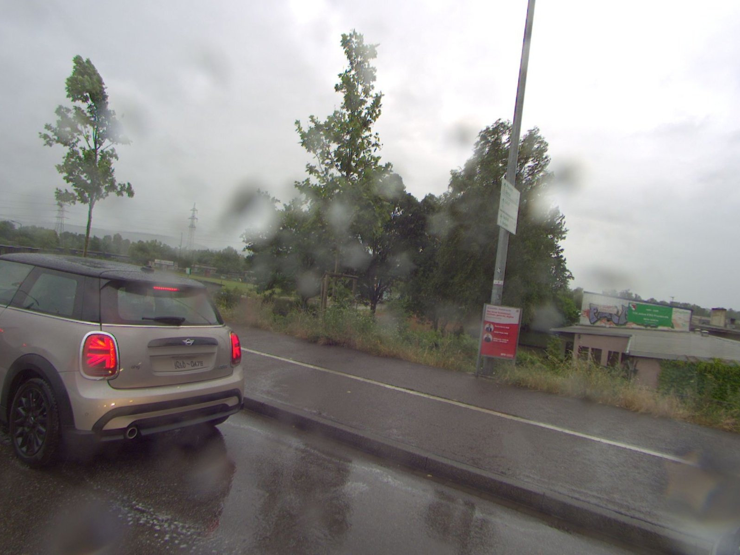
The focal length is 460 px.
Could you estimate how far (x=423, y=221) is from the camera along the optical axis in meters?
39.5

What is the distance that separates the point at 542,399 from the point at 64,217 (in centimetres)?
2221

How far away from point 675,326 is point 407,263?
99.3 ft

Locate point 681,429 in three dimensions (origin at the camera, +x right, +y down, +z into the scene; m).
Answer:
(4.11, 1.94, 6.06)

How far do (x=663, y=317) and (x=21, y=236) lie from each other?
5454 cm

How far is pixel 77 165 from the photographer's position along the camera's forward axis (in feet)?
56.9

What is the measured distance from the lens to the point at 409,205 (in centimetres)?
4029

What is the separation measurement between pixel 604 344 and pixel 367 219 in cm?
3009

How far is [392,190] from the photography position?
1054cm

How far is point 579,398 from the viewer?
7251 mm

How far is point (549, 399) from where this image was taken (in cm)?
692

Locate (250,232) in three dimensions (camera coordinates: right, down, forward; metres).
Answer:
(-11.23, -4.07, 42.87)

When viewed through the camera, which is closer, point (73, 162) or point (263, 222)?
point (73, 162)

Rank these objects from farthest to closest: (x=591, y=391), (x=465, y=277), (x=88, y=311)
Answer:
(x=465, y=277) > (x=591, y=391) > (x=88, y=311)

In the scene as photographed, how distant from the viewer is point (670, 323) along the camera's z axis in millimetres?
48017

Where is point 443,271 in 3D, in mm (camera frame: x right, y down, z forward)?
(5765, -421, 36165)

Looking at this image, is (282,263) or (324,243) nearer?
(324,243)

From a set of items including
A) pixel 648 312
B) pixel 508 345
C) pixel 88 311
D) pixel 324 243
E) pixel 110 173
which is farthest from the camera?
pixel 648 312

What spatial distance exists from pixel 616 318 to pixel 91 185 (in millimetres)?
50829

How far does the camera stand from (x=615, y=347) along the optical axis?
34.2 meters

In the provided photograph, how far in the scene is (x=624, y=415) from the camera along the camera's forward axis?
21.5ft

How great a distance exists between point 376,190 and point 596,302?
4656 cm

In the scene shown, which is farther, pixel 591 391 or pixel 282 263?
pixel 282 263
